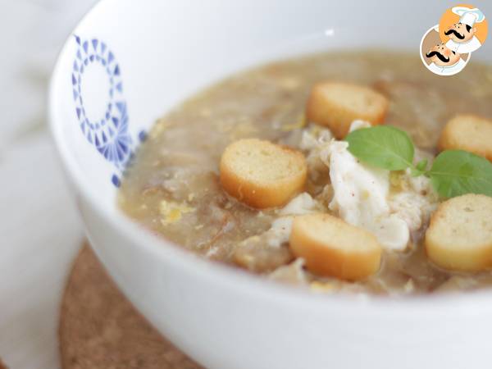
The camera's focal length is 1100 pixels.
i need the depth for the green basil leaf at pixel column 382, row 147 The estimated depth of the green basil leaf at pixel column 382, row 147 from the camera is 365 millimeters.
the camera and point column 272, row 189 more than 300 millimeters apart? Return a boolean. True
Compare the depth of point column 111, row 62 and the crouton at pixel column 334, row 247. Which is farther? Between point column 111, row 62 and the crouton at pixel column 334, row 247, the greater distance from the camera belongs to point column 111, row 62.
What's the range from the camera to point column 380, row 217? The depth of point column 380, row 217 is 354 millimeters.
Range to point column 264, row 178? In camera coordinates, point column 264, row 178 has a depth of 371 millimeters.
